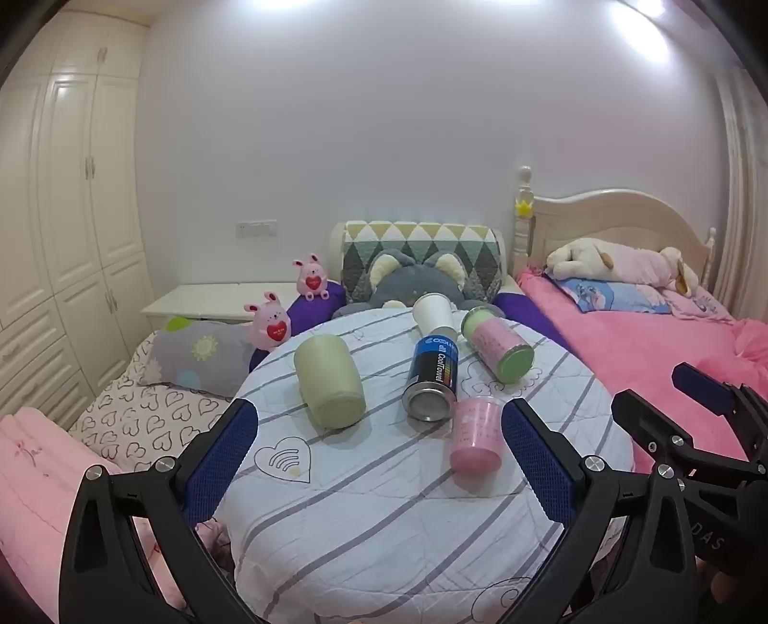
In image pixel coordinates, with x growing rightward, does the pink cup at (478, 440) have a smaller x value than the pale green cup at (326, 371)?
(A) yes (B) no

(B)

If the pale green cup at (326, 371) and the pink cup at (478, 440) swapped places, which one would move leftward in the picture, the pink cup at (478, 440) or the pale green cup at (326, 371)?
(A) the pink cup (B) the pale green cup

(A)

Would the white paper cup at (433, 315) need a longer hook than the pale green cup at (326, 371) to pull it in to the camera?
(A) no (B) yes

(B)

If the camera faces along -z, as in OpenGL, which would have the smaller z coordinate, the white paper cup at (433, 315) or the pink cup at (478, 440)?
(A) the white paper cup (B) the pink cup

(A)

